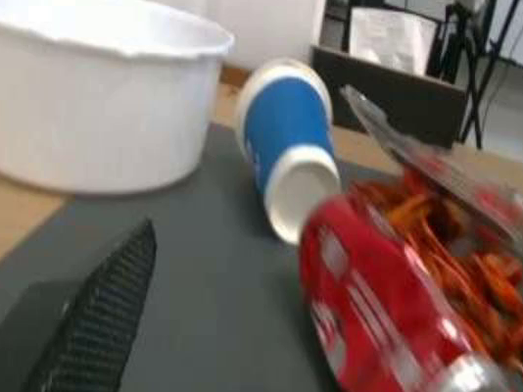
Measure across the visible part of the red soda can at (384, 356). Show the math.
True size ≈ 6.0 cm
Edges: (340, 386), (452, 311)
Size in the image = sqrt((452 - 340)^2 + (386 - 311)^2) = 135 px
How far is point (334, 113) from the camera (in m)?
0.693
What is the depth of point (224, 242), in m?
0.346
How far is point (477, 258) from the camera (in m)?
0.362
